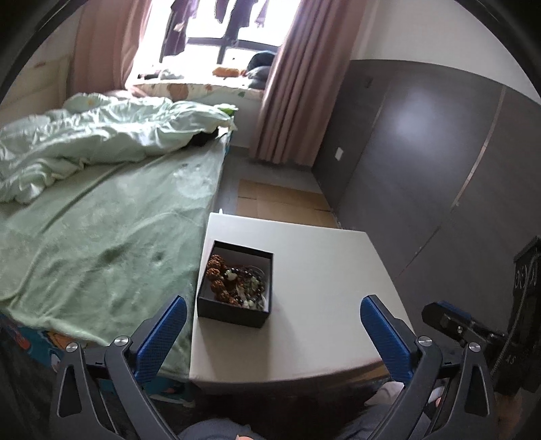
the spot at pixel column 246, row 244 distance from viewpoint = 16.7 inches
z offset the spot at pixel column 157, row 175 from the spot at pixel column 178, row 256 = 6.9 inches
the spot at pixel column 228, row 184 farther than the spot at pixel column 128, row 149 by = 34.1 inches
nearest pick (the spot at pixel column 426, row 229, the spot at pixel column 261, row 335) = The spot at pixel column 261, row 335
